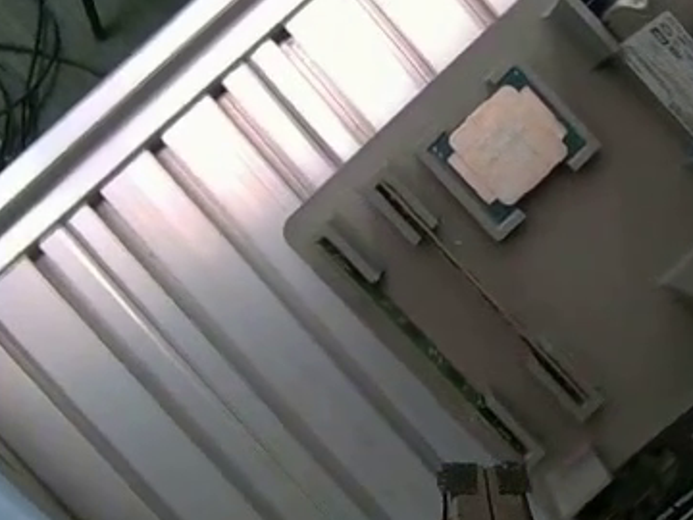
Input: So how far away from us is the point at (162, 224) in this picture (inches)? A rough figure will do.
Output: Roughly 15 inches from the viewpoint.
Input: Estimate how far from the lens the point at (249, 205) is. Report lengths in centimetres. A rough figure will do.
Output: Approximately 37 centimetres.
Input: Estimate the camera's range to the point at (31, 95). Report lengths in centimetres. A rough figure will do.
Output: Close to 126 centimetres.
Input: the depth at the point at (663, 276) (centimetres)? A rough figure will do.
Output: Maybe 34 centimetres.
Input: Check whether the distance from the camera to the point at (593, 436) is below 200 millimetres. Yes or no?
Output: No.
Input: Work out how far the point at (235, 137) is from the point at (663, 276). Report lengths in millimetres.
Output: Around 211 millimetres, point to point.
